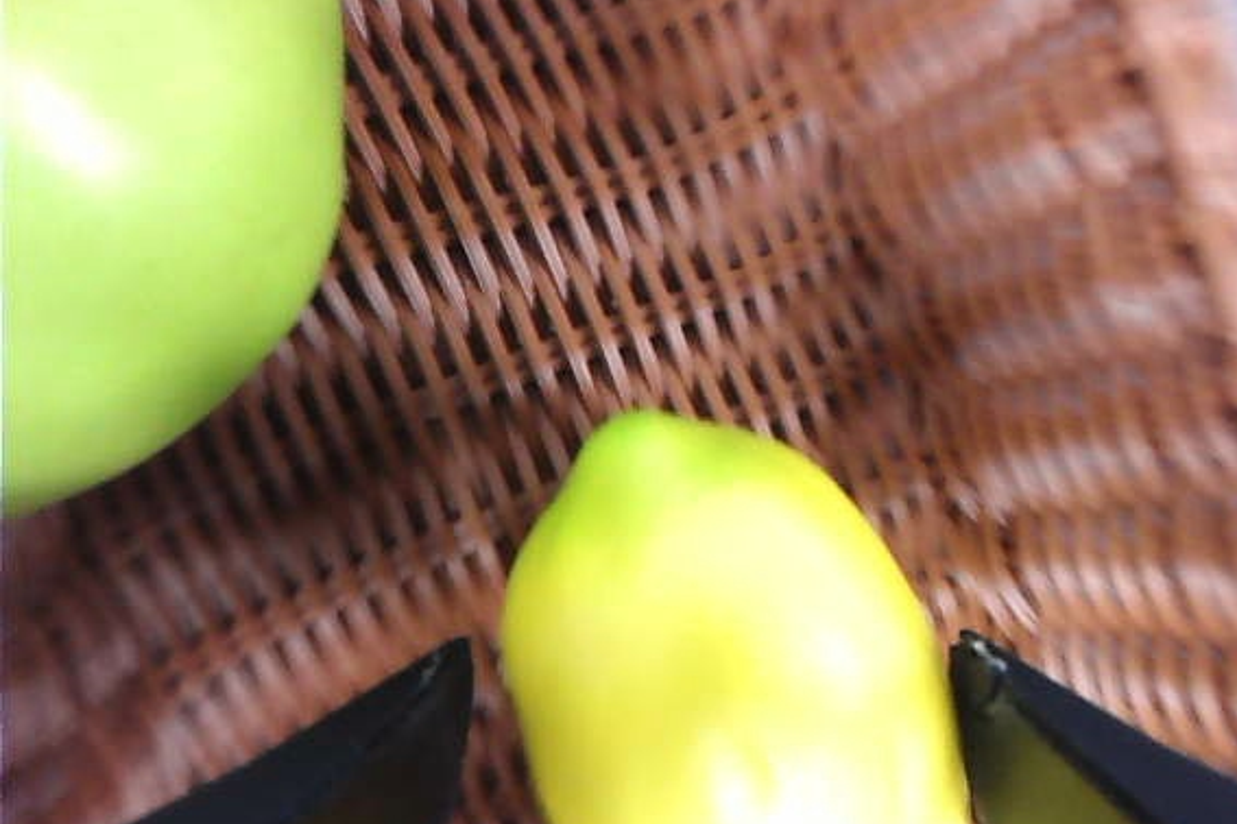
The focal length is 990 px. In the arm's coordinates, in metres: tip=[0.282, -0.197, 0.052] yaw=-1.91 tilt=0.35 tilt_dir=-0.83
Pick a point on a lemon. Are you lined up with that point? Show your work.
Lemon: at (731, 707)
Where the gripper would land: (714, 668)
Offset right in the image ≈ -0.001 m
Offset up in the image ≈ 0.001 m
Image right, in the arm's axes = (cos(yaw), sin(yaw)) = (cos(-1.91), sin(-1.91)) = (-0.333, -0.943)
Image up, in the arm's axes = (-sin(yaw), cos(yaw)) = (0.943, -0.333)
Move = offset right × image right + offset up × image up = -0.001 × (-0.333, -0.943) + 0.001 × (0.943, -0.333) = (0.001, 0.001) m
Target = tip + move = (0.282, -0.197) + (0.001, 0.001) = (0.283, -0.196) m
Distance to move = √(0.001² + 0.001²) = 0.001 m
Lined up (within 0.02 m)? 0.001 < 0.02, so yes
